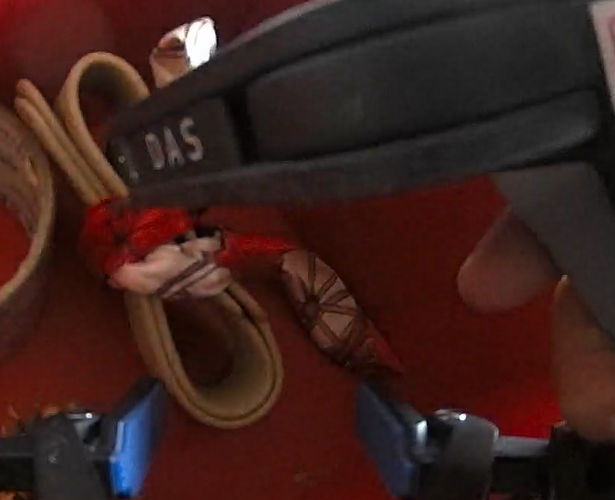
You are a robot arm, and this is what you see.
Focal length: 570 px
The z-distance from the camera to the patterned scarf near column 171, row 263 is 149 mm.
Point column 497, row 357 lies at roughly 185 mm from the camera.
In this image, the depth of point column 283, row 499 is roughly 198 mm.
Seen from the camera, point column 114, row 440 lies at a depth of 96 mm.
